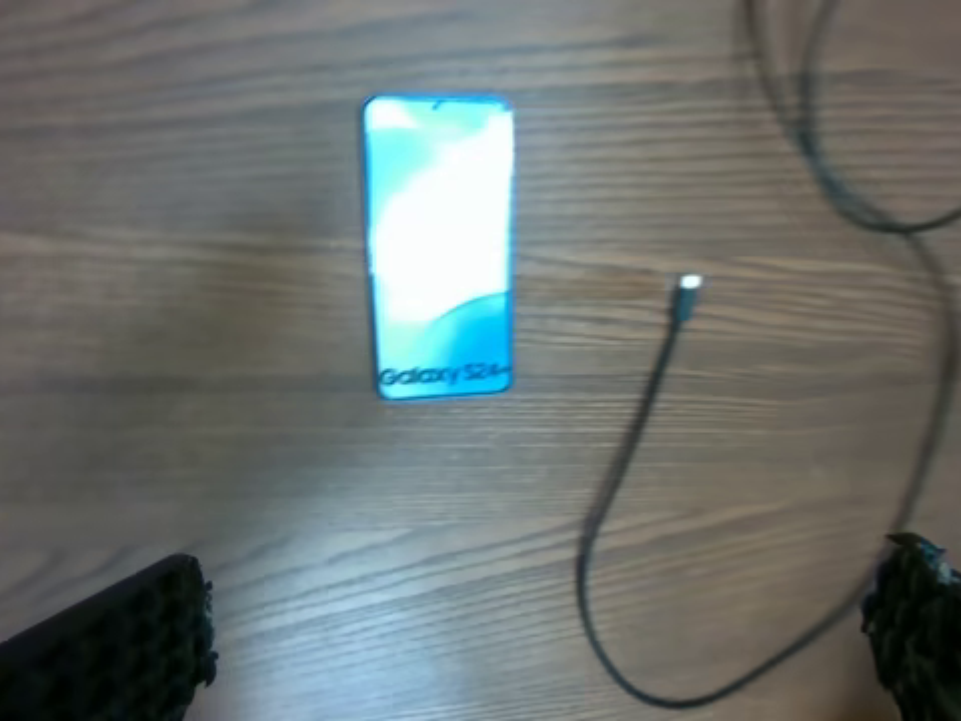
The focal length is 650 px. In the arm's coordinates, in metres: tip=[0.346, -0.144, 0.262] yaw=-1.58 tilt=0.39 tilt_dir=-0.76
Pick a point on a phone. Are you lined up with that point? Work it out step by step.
Phone: at (437, 139)
Going straight down, the gripper lands at: (386, 340)
Gap right in the image ≈ 0.028 m
Gap up in the image ≈ 0.104 m
Image right, in the arm's axes = (cos(yaw), sin(yaw)) = (cos(-1.58), sin(-1.58)) = (-0.009, -1.000)
Image up, in the arm's axes = (-sin(yaw), cos(yaw)) = (1.000, -0.009)
Move = gap right × image right + gap up × image up = 0.028 × (-0.009, -1.000) + 0.104 × (1.000, -0.009) = (0.104, -0.029) m
New position = tip + move = (0.346, -0.144) + (0.104, -0.029) = (0.450, -0.173) m
Distance to move = √(0.104² + (-0.029)²) = 0.108 m
Lined up (within 0.02 m)? 0.108 ≥ 0.02, so no
